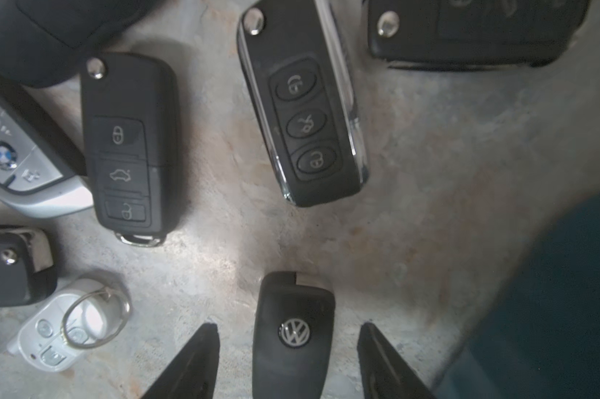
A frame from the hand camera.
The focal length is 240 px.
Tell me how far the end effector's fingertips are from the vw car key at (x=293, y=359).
1.7cm
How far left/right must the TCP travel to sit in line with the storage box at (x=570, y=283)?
right 10.3cm
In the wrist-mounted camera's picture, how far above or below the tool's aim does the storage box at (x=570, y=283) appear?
up 2.1cm
